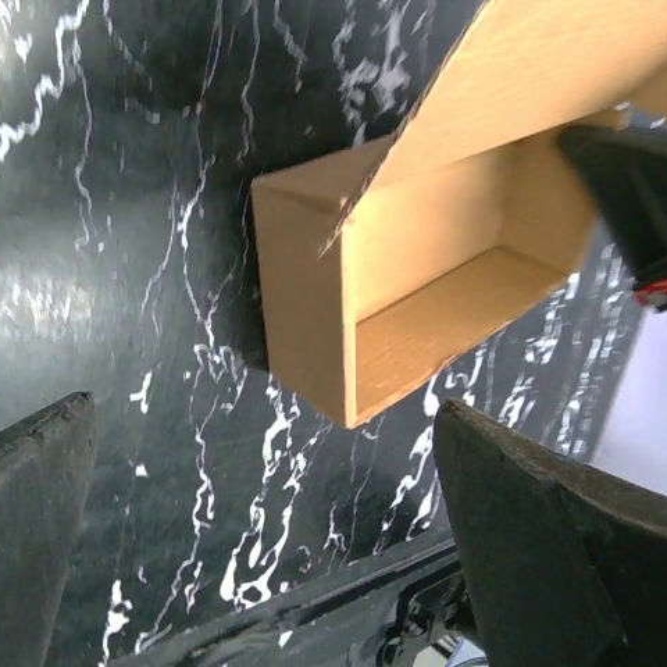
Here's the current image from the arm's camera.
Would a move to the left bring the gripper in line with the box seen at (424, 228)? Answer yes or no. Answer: No.
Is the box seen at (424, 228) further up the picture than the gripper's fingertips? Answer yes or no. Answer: Yes.
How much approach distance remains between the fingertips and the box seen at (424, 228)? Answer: 6.1 inches.
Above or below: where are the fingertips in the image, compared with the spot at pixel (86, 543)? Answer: Above.
